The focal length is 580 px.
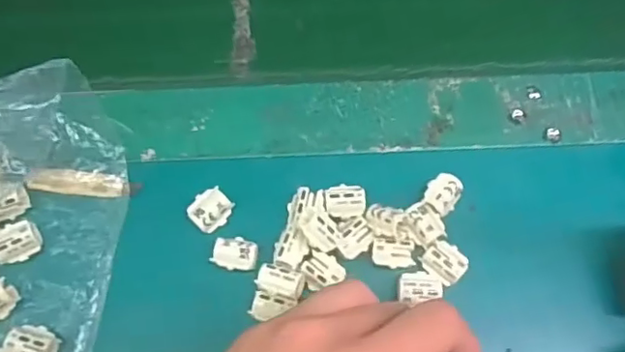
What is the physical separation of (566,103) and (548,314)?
12.7 cm

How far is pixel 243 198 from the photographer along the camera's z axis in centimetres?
32.1

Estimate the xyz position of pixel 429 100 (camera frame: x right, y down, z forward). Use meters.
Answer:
(0.070, -0.046, 0.346)

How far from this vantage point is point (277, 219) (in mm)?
320

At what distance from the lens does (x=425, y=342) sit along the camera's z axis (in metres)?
0.21

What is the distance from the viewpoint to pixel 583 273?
0.31 metres

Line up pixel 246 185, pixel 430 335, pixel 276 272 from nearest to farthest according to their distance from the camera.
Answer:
pixel 430 335 < pixel 276 272 < pixel 246 185

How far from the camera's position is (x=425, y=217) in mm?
308

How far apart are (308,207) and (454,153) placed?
0.09 m

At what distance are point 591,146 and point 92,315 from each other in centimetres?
28.8

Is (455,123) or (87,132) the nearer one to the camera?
(87,132)

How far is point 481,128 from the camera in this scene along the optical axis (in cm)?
33.9

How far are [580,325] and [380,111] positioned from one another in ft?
0.52

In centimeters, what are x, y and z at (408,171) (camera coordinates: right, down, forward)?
(5.5, -0.2, 33.0)

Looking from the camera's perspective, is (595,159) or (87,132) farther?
(595,159)

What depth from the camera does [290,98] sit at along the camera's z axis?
34.7cm

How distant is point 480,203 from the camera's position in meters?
0.32

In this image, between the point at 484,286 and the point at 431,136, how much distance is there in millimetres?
90

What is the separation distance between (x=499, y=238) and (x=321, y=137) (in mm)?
114

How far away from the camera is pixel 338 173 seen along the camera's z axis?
32.9 centimetres

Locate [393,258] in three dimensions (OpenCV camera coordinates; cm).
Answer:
(4.2, 4.3, 30.0)

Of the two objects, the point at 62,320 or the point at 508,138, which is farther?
the point at 508,138

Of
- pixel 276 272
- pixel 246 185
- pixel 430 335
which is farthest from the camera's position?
pixel 246 185
